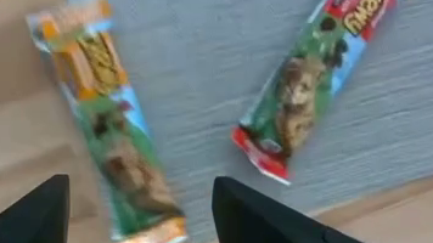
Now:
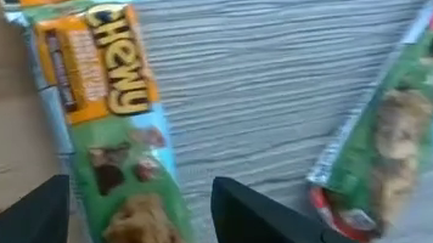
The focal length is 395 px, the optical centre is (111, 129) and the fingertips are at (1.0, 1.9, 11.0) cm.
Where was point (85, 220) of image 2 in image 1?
[89, 153]
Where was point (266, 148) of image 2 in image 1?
[211, 104]
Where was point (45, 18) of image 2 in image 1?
[57, 44]
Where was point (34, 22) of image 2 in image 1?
[51, 47]
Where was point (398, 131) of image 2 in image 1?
[299, 85]
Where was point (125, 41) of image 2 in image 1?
[103, 52]
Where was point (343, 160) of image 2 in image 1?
[258, 108]
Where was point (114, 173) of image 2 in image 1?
[103, 127]
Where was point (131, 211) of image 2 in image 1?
[115, 147]
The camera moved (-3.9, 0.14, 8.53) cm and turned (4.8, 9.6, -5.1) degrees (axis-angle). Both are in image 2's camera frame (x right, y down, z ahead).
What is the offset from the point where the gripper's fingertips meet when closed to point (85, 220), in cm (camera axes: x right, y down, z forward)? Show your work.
Same point in image 1: (89, 153)
Lens distortion: small
With the camera's turn undone = (89, 153) rotated by (-4.8, -9.6, 5.1) degrees = (17, 182)
Shift in x = 17 - 85 = -68 px
Pixels from centre = 17 - 111 = -94 px
Depth = (focal length · move right - pixels from centre · move ahead) / shift = (395 · (-3.9) - (-94) · 8.53) / (-68) = (-1540.5 - (-801.82)) / (-68) = -738.68 / (-68) = 10.9 cm
Right of the camera = (x - centre x) · depth / focal length = (85 - 111) · 10.9 / 395 = -0.7 cm
Down from the camera = (y - centre y) · depth / focal length = (220 - 129) · 10.9 / 395 = 2.5 cm
From the fingertips = (right, down, depth) - fingertips = (-0.7, 2.5, 10.9) - (1.0, 1.9, 11.0) = (-1.7, 0.6, -0.1) cm
Between the fingers? yes
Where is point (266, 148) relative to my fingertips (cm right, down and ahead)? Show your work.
Same point in image 1: (211, 104)
Lens distortion: small
With the camera's turn undone = (211, 104) rotated by (-4.8, -9.6, 5.1) degrees = (143, 143)
Shift in x = 143 - 266 = -123 px
Pixels from centre = 143 - 111 = 32 px
Depth = (focal length · move right - pixels from centre · move ahead) / shift = (395 · (-3.9) - 32 · 8.53) / (-123) = (-1540.5 - 272.96) / (-123) = -1813.46 / (-123) = 14.7 cm
Right of the camera = (x - centre x) · depth / focal length = (266 - 111) · 14.7 / 395 = 5.8 cm
Down from the camera = (y - centre y) · depth / focal length = (148 - 129) · 14.7 / 395 = 0.7 cm
From the fingertips = (right, down, depth) - fingertips = (5.8, 0.7, 14.7) - (1.0, 1.9, 11.0) = (4.8, -1.2, 3.7) cm
Between the fingers? no
